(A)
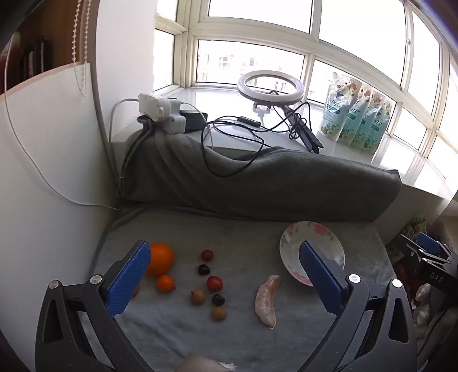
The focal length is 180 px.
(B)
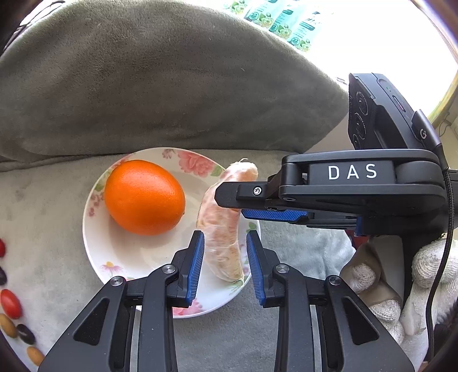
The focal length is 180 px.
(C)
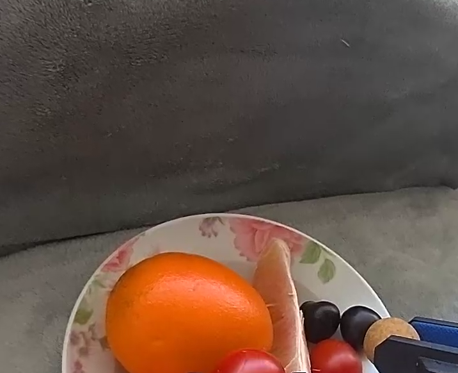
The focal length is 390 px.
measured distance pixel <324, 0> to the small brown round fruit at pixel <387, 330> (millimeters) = 160
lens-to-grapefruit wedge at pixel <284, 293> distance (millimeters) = 196
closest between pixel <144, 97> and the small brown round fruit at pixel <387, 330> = small brown round fruit at pixel <387, 330>
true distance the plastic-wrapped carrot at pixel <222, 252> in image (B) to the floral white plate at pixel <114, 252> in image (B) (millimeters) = 98
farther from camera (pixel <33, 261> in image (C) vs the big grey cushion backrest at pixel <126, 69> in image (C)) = pixel <33, 261> in image (C)
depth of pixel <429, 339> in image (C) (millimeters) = 152
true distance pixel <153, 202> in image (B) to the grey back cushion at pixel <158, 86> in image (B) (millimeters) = 118
